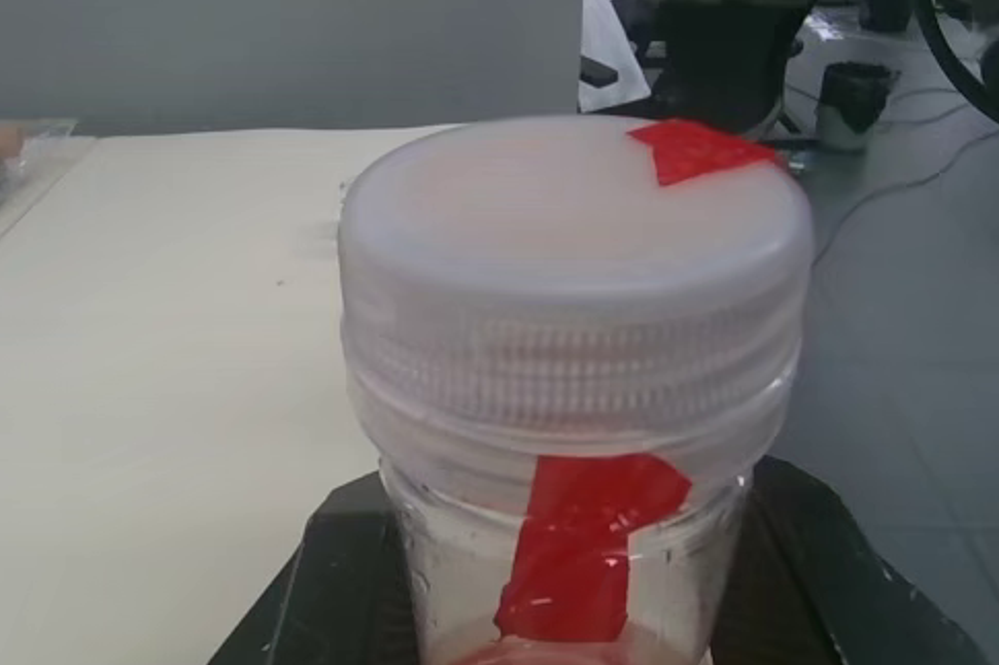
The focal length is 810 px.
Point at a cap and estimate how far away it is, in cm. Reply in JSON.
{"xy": [470, 322], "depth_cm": 5.5}
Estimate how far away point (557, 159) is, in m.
0.071
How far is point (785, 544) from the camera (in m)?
0.068
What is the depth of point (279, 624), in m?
0.064
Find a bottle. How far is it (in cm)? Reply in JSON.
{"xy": [571, 332], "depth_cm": 5.4}
